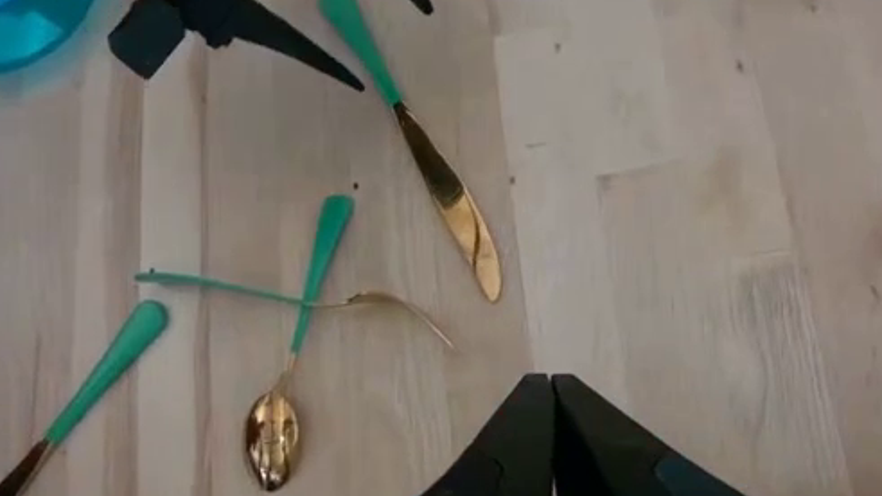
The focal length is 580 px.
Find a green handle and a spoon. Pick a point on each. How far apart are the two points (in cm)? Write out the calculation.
Green handle: pixel (148, 322), depth: about 34.2 cm
Spoon: pixel (270, 423), depth: about 31.6 cm
Difference in the image plane: about 9.9 cm
Depth difference = 34.2 - 31.6 = 2.6 cm
Straight-line distance = sqrt(difference in the image plane^2 + depth difference^2) = sqrt(9.9^2 + 2.6^2) = 10.2 cm
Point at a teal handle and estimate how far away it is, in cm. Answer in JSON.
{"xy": [338, 203], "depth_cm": 33.7}
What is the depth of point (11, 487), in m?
0.340
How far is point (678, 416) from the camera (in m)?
0.287
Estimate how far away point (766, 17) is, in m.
0.318
